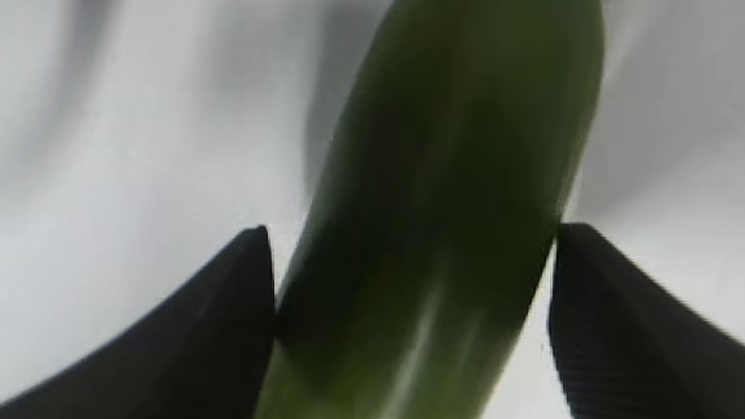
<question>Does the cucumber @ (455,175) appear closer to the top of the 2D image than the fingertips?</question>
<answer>Yes</answer>
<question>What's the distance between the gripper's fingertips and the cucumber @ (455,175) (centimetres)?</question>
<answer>Roughly 2.5 cm</answer>
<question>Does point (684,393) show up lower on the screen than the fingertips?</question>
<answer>Yes</answer>
